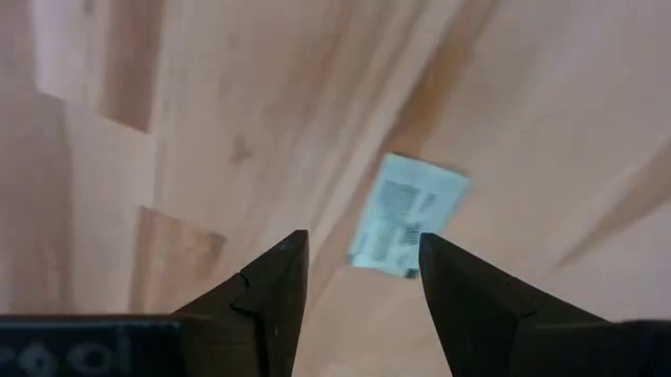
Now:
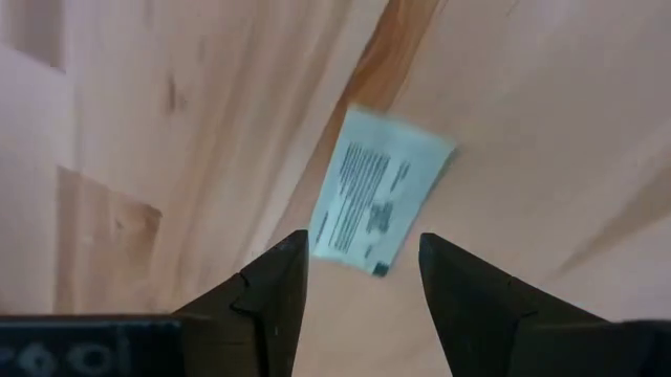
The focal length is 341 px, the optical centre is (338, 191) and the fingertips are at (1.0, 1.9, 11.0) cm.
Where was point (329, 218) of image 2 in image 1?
[369, 236]
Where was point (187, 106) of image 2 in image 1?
[251, 157]
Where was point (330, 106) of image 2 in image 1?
[370, 152]
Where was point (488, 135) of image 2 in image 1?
[499, 169]
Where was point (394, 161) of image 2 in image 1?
[423, 192]
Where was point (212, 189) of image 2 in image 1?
[269, 218]
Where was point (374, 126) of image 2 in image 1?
[406, 167]
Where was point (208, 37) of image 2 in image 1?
[272, 104]
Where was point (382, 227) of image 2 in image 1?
[412, 241]
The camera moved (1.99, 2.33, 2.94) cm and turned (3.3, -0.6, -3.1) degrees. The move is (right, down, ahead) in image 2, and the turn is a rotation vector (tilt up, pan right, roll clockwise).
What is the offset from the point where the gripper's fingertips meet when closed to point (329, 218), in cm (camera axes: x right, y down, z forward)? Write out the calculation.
In image 1: (369, 236)
Lens distortion: small
Corrected for the turn = (369, 236) rotated by (-3.3, 0.6, 3.1) degrees = (370, 258)
Disparity in x = 370 - 329 = 41 px
Pixels from centre = 370 - 338 = 32 px
Depth = (focal length * move right - pixels from centre * move ahead) / disparity = (341 * 1.99 - 32 * 2.94) / 41 = (678.59 - 94.08) / 41 = 584.51 / 41 = 14.3 cm
Right of the camera = (x - centre x) * depth / focal length = (329 - 338) * 14.3 / 341 = -0.4 cm
Down from the camera = (y - centre y) * depth / focal length = (218 - 191) * 14.3 / 341 = 1.1 cm
From the fingertips = (right, down, depth) - fingertips = (-0.4, 1.1, 14.3) - (1.0, 1.9, 11.0) = (-1.4, -0.8, 3.3) cm
Between the fingers? no
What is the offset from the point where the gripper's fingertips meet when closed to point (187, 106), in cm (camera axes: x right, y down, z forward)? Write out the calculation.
In image 1: (251, 157)
Lens distortion: small
Corrected for the turn = (251, 157) rotated by (-3.3, 0.6, 3.1) degrees = (257, 172)
Disparity in x = 257 - 187 = 70 px
Pixels from centre = 257 - 338 = -81 px
Depth = (focal length * move right - pixels from centre * move ahead) / disparity = (341 * 1.99 - (-81) * 2.94) / 70 = (678.59 - (-238.14)) / 70 = 916.73 / 70 = 13.1 cm
Right of the camera = (x - centre x) * depth / focal length = (187 - 338) * 13.1 / 341 = -5.8 cm
Down from the camera = (y - centre y) * depth / focal length = (106 - 191) * 13.1 / 341 = -3.3 cm
From the fingertips = (right, down, depth) - fingertips = (-5.8, -3.3, 13.1) - (1.0, 1.9, 11.0) = (-6.8, -5.2, 2.1) cm
Between the fingers? no
